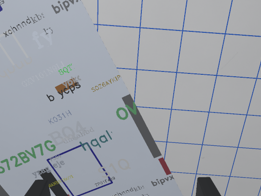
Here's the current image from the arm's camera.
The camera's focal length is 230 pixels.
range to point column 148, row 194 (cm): 20.2
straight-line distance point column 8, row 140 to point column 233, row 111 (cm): 17.9
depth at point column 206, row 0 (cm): 14.8
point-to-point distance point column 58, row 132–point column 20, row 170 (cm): 5.3
